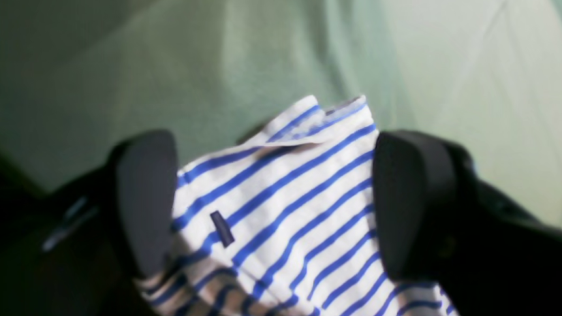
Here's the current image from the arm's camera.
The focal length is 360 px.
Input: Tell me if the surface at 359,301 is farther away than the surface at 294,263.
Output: yes
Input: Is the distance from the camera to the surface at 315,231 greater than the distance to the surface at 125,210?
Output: yes
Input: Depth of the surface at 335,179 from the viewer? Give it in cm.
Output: 23.9 cm
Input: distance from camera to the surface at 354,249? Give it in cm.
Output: 24.3 cm
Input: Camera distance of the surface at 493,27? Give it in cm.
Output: 44.4 cm
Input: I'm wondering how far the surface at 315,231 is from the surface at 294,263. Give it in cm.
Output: 3.0 cm
